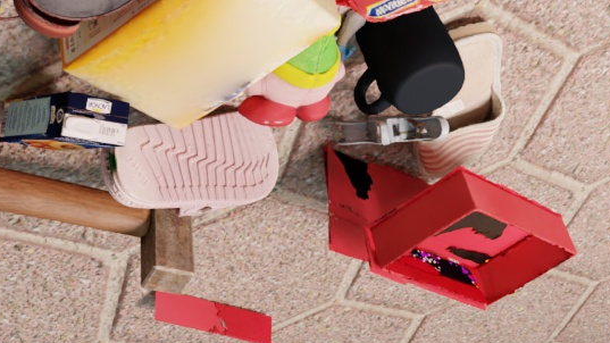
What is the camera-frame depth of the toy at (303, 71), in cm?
99.4
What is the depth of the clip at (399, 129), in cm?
108.8
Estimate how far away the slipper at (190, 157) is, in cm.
101.4
